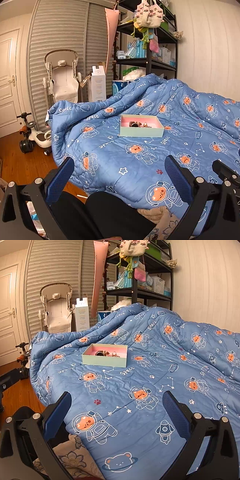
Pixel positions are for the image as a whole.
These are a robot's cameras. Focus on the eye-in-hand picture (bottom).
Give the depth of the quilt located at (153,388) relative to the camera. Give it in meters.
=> 0.386 m or so.
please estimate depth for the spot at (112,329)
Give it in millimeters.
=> It's 739 mm away.
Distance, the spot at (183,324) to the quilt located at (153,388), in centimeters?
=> Around 51.6 cm, point to point.
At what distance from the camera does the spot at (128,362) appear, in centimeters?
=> Close to 52.8 cm.
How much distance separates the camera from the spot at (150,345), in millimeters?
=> The depth is 654 mm.
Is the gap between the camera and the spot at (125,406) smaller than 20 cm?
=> No
